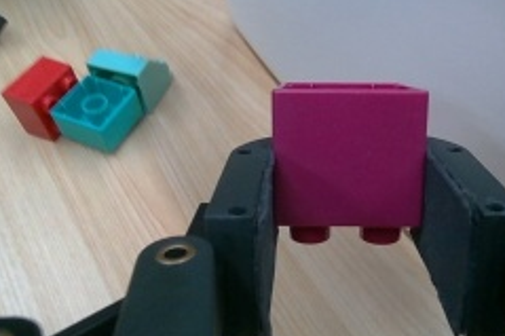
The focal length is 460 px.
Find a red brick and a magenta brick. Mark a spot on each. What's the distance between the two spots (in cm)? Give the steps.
Red brick: pixel (39, 96), depth: about 23.1 cm
Magenta brick: pixel (349, 159), depth: about 9.5 cm
Difference across the image: about 14.7 cm
Depth difference = 23.1 - 9.5 = 13.6 cm
Total distance = sqrt(difference across the image^2 + depth difference^2) = sqrt(14.7^2 + 13.6^2) = 20.0 cm
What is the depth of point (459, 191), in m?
0.078
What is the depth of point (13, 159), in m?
0.242
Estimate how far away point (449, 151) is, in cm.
9.5
